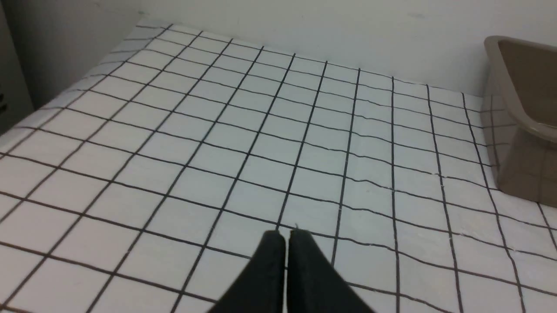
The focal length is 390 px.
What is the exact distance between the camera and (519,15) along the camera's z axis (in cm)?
47.9

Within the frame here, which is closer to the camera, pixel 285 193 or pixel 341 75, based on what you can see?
pixel 285 193

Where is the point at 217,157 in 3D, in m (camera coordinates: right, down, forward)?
(-0.059, -0.004, 0.367)

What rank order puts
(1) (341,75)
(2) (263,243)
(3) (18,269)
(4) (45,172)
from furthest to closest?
(1) (341,75), (4) (45,172), (3) (18,269), (2) (263,243)

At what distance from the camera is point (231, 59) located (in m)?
0.527

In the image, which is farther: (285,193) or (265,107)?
(265,107)

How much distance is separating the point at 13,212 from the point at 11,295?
0.072 metres

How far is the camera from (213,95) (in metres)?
0.452

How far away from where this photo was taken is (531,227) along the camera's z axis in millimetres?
355

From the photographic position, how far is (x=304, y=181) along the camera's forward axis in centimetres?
35.9

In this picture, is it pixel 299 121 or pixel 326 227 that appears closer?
pixel 326 227

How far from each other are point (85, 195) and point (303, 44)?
0.370m

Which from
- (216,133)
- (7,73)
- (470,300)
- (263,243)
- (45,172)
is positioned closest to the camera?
(263,243)

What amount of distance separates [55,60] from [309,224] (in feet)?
1.967

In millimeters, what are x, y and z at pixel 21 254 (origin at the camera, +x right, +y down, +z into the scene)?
(-172, 62, 262)

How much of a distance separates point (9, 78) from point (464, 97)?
0.741 m

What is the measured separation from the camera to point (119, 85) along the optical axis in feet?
1.437

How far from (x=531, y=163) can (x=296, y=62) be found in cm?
31.4

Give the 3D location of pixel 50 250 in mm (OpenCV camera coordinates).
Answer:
(-156, 60, 267)

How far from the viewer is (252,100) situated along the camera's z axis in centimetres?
45.5

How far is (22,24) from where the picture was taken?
25.92 inches

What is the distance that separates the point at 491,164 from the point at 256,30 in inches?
14.02

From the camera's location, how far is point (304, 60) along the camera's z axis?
55.6 cm
